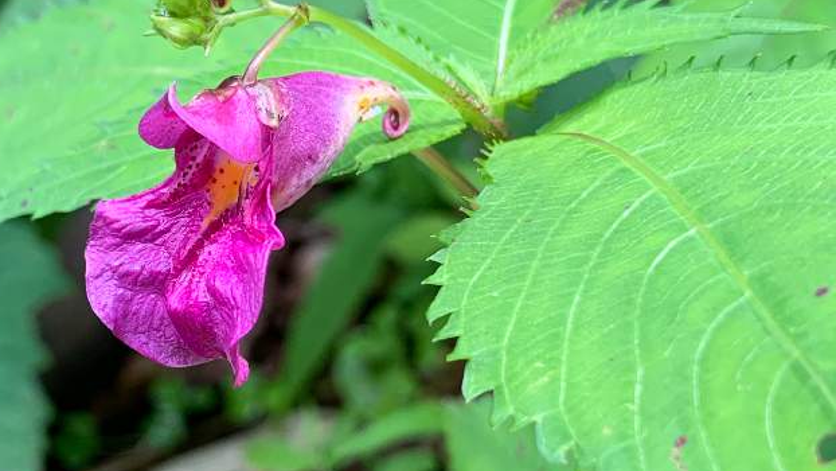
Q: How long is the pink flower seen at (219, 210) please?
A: 3.8 centimetres.
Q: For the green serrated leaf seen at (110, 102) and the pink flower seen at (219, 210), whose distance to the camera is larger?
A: The green serrated leaf.
